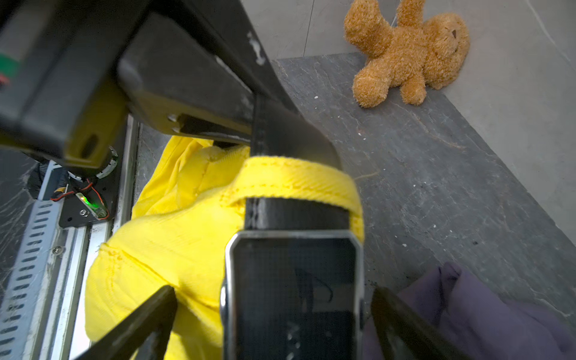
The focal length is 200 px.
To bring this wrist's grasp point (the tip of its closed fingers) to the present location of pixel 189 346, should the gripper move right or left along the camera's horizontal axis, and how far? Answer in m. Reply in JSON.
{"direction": "left", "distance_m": 0.038}

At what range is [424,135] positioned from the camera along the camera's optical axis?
43.4 centimetres

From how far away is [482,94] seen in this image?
17.48 inches

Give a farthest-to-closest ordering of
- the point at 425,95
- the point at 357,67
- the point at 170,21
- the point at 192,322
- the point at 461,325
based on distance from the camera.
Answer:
the point at 357,67 > the point at 425,95 > the point at 461,325 > the point at 192,322 > the point at 170,21

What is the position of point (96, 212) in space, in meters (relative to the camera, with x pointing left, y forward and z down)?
(0.258, 0.287, 0.043)

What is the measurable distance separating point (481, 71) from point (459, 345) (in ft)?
1.667

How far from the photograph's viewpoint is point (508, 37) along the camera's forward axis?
0.395 meters

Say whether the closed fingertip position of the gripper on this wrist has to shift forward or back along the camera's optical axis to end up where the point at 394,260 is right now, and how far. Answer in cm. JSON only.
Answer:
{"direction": "forward", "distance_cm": 21.3}

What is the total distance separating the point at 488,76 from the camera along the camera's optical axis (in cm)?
43.0

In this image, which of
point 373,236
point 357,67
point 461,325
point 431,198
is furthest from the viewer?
point 357,67

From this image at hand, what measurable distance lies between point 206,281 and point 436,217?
40.2 centimetres

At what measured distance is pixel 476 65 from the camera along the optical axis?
0.449m

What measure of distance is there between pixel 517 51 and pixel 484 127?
13.5 centimetres

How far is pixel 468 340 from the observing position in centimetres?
23.1

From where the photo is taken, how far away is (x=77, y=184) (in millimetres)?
315

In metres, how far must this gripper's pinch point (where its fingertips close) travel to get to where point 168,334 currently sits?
0.048

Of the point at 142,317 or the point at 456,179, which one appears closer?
the point at 142,317

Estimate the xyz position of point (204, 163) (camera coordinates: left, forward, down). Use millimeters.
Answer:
(47, 129, -10)

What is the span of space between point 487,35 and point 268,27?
1.587 ft

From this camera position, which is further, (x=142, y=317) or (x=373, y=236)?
(x=373, y=236)

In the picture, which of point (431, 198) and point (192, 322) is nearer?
point (192, 322)

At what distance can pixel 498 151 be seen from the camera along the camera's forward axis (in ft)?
1.396

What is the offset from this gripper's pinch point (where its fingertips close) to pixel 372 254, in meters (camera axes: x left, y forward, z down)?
(-0.145, 0.214, 0.056)

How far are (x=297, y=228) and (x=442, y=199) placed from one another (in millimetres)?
420

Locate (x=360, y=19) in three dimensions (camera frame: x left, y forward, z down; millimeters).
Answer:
(-158, 381, -284)

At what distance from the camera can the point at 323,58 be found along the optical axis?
54.5 centimetres

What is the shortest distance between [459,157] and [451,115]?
0.119 m
